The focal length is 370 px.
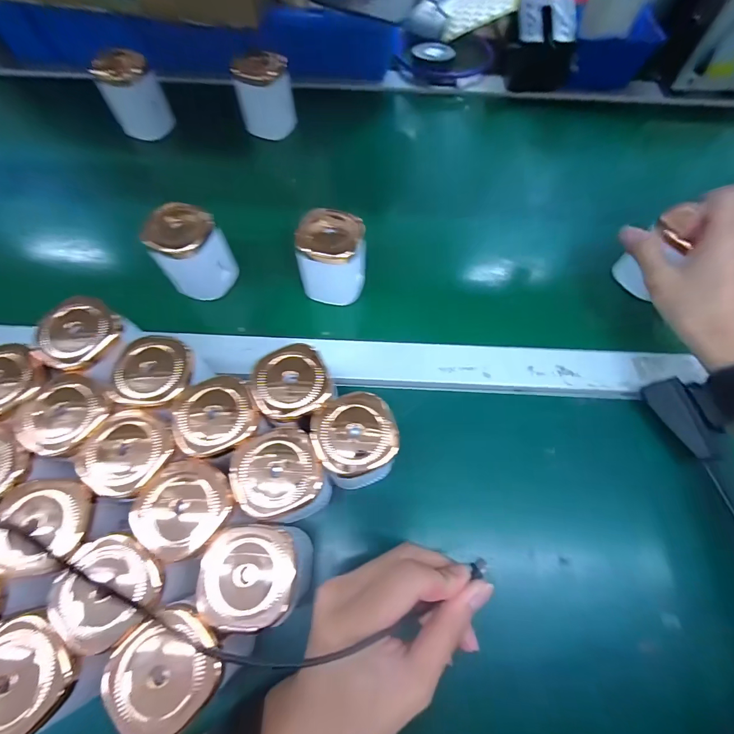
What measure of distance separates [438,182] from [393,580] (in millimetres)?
704

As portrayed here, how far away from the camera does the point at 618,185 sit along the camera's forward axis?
2.033 feet

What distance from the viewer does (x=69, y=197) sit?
2.613 feet

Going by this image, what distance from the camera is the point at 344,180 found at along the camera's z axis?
0.65m

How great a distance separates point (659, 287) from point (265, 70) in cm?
47.1

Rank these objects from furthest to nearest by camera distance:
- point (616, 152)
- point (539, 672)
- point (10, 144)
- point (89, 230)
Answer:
point (89, 230), point (10, 144), point (616, 152), point (539, 672)

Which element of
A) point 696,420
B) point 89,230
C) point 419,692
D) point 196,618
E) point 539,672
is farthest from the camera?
point 89,230

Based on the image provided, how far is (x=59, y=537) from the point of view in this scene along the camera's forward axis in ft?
0.70

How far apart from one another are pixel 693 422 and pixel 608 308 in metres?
0.51

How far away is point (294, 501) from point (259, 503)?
0.069 feet

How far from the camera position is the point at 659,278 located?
309mm

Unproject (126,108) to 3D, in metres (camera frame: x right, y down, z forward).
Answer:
(-0.293, -0.314, 0.445)

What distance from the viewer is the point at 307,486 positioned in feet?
0.76

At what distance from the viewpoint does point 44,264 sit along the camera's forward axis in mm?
767

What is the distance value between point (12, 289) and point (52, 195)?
0.730 ft

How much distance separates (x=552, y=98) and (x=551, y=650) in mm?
691

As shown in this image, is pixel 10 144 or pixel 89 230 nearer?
pixel 10 144

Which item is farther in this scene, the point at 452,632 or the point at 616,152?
the point at 616,152

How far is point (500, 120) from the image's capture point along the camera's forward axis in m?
0.62

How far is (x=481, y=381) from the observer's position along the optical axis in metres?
0.34

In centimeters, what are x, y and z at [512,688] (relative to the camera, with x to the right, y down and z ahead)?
(9.8, 21.6, 24.6)

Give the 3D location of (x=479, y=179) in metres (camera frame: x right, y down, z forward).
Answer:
(0.214, -0.357, 0.698)

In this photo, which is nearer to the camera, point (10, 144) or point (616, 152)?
point (616, 152)
